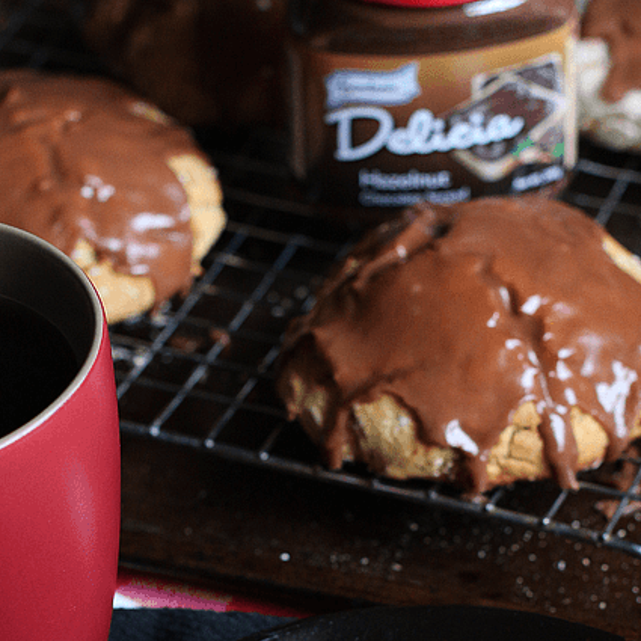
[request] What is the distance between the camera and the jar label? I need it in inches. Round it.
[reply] 22in
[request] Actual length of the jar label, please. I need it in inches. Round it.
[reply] 3in
